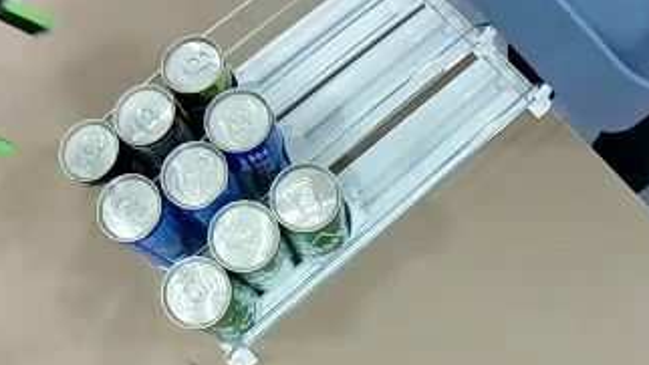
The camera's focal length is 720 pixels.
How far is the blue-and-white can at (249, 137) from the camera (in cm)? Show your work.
Actual size ≈ 4.5 cm
Edge pixels: (226, 157), (273, 118)
Apparent size = √((273 - 226)² + (157 - 118)²) = 61 px
Depth = focal length · actual size / apparent size = 720 · 4.5 / 61 = 53.1 cm
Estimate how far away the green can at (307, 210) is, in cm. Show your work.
Actual size ≈ 4.6 cm
Edge pixels: (281, 224), (339, 195)
Apparent size = √((339 - 281)² + (224 - 195)²) = 65 px
Depth = focal length · actual size / apparent size = 720 · 4.6 / 65 = 51.0 cm
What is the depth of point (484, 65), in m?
0.684
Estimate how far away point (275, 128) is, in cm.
54.2
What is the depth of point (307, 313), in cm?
64.0
